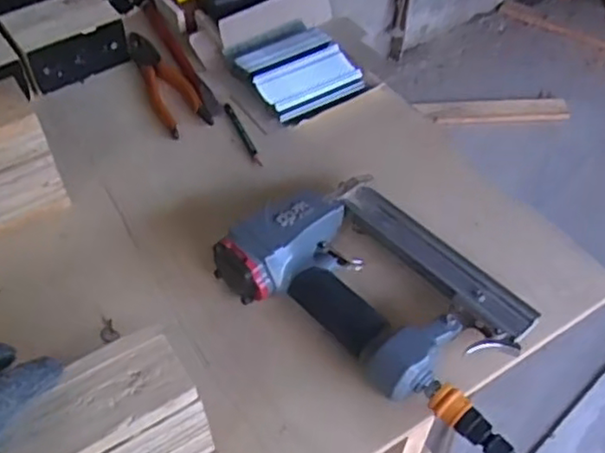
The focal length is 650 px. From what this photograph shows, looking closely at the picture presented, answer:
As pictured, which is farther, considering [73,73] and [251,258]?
[73,73]

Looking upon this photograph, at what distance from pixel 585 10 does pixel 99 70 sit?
1.499 meters

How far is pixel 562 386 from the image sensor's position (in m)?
1.152

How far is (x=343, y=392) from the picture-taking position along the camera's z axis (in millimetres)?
522

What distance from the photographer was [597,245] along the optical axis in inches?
54.07

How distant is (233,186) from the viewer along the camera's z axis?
0.654 metres

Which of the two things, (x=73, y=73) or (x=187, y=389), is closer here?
(x=187, y=389)

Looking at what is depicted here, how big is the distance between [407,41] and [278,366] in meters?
1.368

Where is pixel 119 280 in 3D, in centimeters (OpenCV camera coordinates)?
(-16.3, 4.8, 57.8)

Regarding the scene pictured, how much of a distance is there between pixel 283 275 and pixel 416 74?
1.245m

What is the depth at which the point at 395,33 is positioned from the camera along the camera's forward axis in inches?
63.84

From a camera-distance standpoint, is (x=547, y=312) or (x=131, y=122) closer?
(x=547, y=312)

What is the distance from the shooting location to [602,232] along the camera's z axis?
1386 mm

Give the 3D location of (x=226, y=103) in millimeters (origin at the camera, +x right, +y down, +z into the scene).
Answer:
(-84, -136, 721)

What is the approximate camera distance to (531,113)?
1536 millimetres

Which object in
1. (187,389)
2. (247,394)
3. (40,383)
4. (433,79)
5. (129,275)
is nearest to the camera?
(40,383)

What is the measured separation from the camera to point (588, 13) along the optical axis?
1793mm

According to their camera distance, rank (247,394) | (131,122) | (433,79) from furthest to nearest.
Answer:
(433,79) → (131,122) → (247,394)

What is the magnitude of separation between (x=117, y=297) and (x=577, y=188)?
1.169 meters

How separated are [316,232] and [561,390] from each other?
0.783 m

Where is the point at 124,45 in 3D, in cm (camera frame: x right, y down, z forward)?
(-20.9, -21.3, 76.0)

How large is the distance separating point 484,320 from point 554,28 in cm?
148.3

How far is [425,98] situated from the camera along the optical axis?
1627 mm
